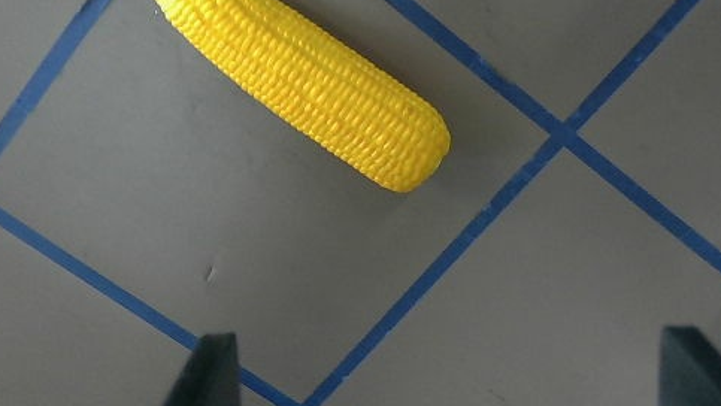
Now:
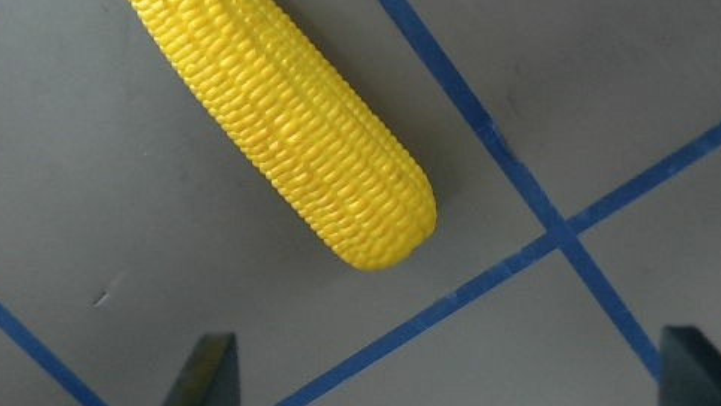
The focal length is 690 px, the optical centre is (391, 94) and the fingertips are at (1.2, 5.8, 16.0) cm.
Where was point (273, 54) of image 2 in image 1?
[290, 39]
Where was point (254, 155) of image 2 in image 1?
[296, 121]
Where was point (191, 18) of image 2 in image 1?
[223, 27]
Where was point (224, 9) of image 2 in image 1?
[246, 15]
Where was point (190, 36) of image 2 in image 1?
[226, 40]
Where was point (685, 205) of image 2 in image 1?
[659, 85]
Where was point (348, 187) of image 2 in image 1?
[372, 125]
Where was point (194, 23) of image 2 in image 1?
[226, 30]
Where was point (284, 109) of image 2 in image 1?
[308, 77]
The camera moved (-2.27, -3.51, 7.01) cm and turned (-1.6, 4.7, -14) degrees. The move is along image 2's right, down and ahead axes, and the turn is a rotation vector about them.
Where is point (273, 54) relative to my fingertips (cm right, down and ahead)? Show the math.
Same point in image 1: (290, 39)
Lens distortion: small
With the camera's turn undone = (290, 39) rotated by (1.6, -4.7, 14) degrees = (251, -11)
Disparity in y = -11 − 54 = -65 px
Pixels from centre = -11 − 94 = -105 px
Depth = (focal length × move down − pixels from centre × move ahead) ÷ disparity = (690 × (-3.51) − (-105) × 7.01) ÷ (-65) = (-2421.9 − (-736.05)) ÷ (-65) = -1685.85 ÷ (-65) = 25.9 cm
Right of the camera = (x − centre x) × depth ÷ focal length = (273 − 391) × 25.9 ÷ 690 = -4.4 cm
Down from the camera = (y − centre y) × depth ÷ focal length = (54 − 94) × 25.9 ÷ 690 = -1.5 cm
From the fingertips = (right, down, depth) − fingertips = (-4.4, -1.5, 25.9) − (1.2, 5.8, 16.0) = (-5.6, -7.3, 9.9) cm
Between the fingers? no
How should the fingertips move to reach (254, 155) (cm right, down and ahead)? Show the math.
Same point in image 1: (296, 121)
Lens distortion: small
With the camera's turn undone = (296, 121) rotated by (1.6, -4.7, 14) degrees = (237, 71)
Disparity in y = 71 − 155 = -84 px
Pixels from centre = 71 − 94 = -23 px
Depth = (focal length × move down − pixels from centre × move ahead) ÷ disparity = (690 × (-3.51) − (-23) × 7.01) ÷ (-84) = (-2421.9 − (-161.23)) ÷ (-84) = -2260.67 ÷ (-84) = 26.9 cm
Right of the camera = (x − centre x) × depth ÷ focal length = (254 − 391) × 26.9 ÷ 690 = -5.3 cm
Down from the camera = (y − centre y) × depth ÷ focal length = (155 − 94) × 26.9 ÷ 690 = 2.4 cm
From the fingertips = (right, down, depth) − fingertips = (-5.3, 2.4, 26.9) − (1.2, 5.8, 16.0) = (-6.5, -3.4, 10.9) cm
Between the fingers? no
